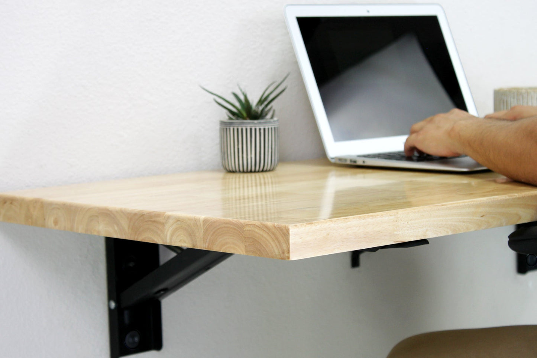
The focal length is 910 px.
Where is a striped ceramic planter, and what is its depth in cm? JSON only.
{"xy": [249, 145], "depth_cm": 116.7}
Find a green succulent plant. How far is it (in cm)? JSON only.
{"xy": [248, 106], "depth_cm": 118.5}
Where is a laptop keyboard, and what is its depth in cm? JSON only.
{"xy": [404, 157], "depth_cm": 122.2}
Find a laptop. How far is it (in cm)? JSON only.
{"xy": [378, 79], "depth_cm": 131.1}
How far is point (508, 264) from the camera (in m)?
1.64
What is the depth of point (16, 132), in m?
1.09
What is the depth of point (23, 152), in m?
1.10
